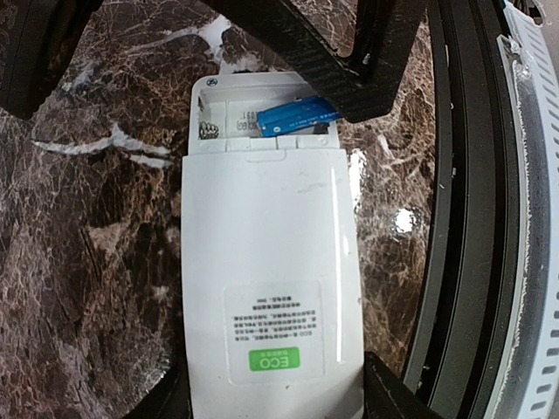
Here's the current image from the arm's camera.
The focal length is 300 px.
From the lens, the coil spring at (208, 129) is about 106 millimetres away.
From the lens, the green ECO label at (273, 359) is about 81 millimetres away.
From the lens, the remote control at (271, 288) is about 85 millimetres away.
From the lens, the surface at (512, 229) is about 117 millimetres away.
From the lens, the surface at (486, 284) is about 111 millimetres away.
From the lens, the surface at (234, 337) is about 82 millimetres away.
